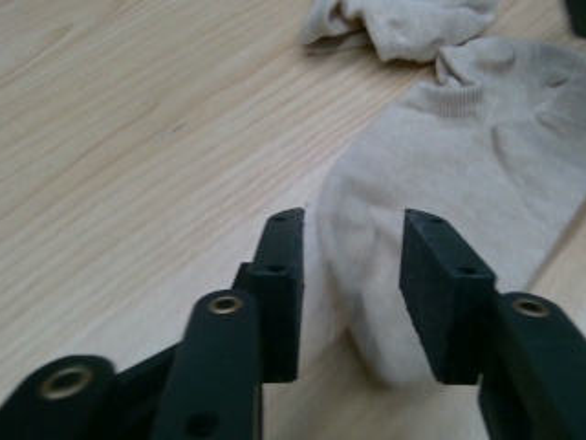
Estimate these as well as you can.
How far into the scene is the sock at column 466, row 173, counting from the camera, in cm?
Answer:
The camera sees the sock at column 466, row 173 at a depth of 15 cm.
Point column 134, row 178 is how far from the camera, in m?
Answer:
Point column 134, row 178 sits 0.17 m from the camera.
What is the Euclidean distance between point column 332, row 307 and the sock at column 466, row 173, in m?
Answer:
Straight-line distance, point column 332, row 307 to the sock at column 466, row 173: 0.08 m.
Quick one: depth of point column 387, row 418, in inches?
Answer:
From the lens, point column 387, row 418 is about 5 in away.
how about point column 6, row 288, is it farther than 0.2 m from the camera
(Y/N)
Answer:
N
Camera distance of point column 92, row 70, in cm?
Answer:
From the viewpoint of this photo, point column 92, row 70 is 21 cm away.
